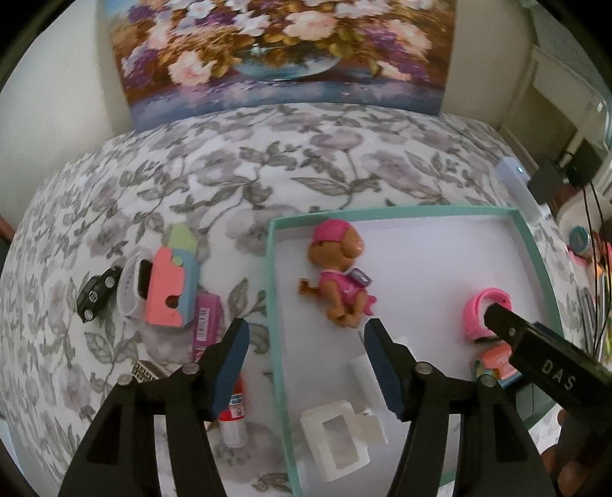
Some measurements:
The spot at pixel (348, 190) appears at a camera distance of 9.1 inches.
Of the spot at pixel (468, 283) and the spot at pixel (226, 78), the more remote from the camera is the spot at pixel (226, 78).
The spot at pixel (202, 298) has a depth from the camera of 6.9 inches.
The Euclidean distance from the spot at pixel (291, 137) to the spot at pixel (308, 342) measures 9.8 inches.
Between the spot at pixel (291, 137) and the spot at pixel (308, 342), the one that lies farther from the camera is the spot at pixel (291, 137).
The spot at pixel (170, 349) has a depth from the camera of 6.5 inches.
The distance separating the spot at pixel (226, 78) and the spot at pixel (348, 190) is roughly 11.3 inches.
